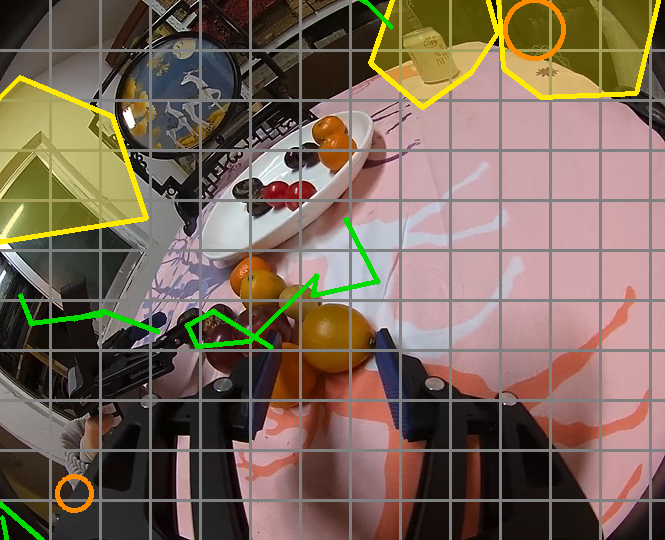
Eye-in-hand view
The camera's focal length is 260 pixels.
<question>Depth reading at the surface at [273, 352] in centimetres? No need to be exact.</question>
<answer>10 cm</answer>
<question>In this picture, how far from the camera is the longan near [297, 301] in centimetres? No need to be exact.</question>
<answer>16 cm</answer>
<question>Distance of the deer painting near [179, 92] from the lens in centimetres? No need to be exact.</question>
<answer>38 cm</answer>
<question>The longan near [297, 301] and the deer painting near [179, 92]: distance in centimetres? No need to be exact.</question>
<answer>55 cm</answer>
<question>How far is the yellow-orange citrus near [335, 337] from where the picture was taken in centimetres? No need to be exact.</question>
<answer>12 cm</answer>
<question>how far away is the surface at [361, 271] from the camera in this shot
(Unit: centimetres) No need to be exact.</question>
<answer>17 cm</answer>
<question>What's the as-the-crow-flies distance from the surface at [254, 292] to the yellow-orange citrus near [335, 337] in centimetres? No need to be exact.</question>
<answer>8 cm</answer>
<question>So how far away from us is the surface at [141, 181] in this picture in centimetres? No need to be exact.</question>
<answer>114 cm</answer>
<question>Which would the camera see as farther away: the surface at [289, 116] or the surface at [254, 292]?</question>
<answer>the surface at [289, 116]</answer>
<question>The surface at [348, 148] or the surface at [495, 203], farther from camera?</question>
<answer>the surface at [348, 148]</answer>
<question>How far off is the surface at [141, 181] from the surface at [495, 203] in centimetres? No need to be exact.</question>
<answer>164 cm</answer>
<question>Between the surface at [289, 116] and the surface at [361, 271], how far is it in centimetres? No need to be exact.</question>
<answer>48 cm</answer>
